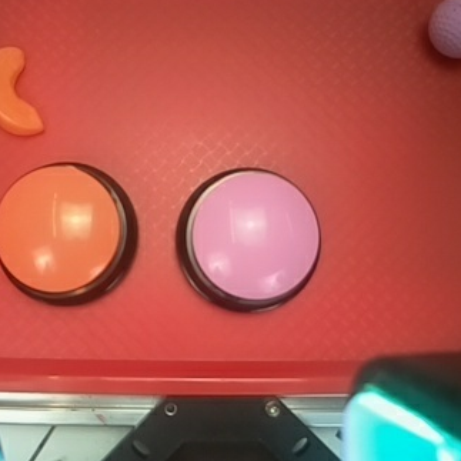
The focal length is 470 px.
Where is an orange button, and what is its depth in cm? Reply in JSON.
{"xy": [62, 231], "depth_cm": 26.6}
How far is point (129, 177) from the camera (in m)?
0.299
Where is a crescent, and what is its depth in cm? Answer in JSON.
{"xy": [10, 93], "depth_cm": 29.1}
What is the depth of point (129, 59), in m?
0.306
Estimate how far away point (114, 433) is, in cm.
28.9
